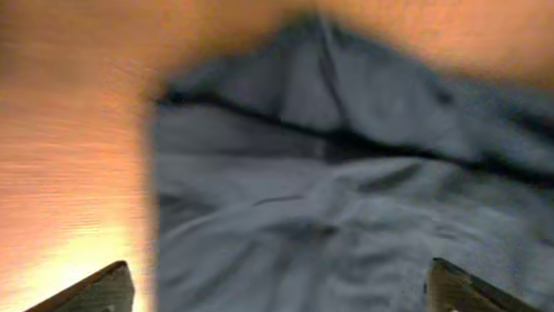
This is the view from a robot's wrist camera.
Q: How far off is the navy garment at 351,166 from the hand's fingertips? A rough figure will do.
A: Approx. 0.09 metres.
